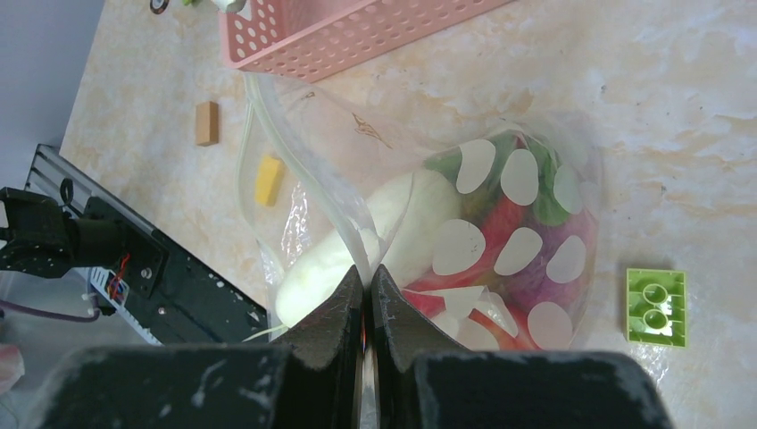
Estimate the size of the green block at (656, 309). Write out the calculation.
True size ≈ 4.7 cm
Edges: (656, 270), (656, 344)
Size in pixels = 344 - 270 = 74 px
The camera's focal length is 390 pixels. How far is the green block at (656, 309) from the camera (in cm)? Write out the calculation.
Depth = focal length · true size / size in pixels = 390 · 4.7 / 74 = 24.8 cm
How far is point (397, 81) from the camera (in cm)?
36.2
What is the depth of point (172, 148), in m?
0.504
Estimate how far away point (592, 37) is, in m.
0.291
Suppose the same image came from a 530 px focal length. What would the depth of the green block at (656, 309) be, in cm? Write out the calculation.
Depth = focal length · true size / size in pixels = 530 · 4.7 / 74 = 33.7 cm
